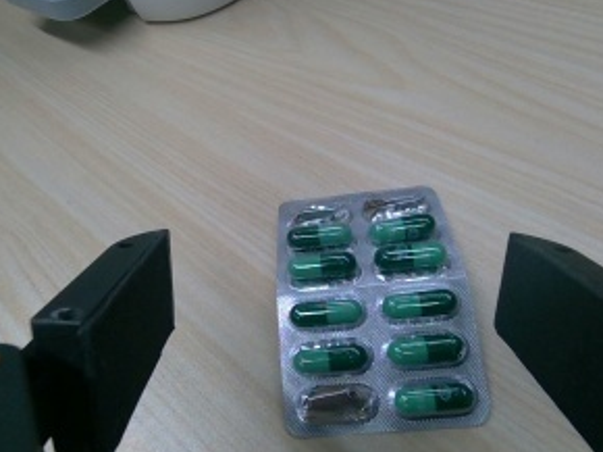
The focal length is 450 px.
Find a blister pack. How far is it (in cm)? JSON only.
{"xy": [377, 332], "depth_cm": 13.2}
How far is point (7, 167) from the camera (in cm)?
20.5
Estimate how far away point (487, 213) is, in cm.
15.7
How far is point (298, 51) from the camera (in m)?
0.22
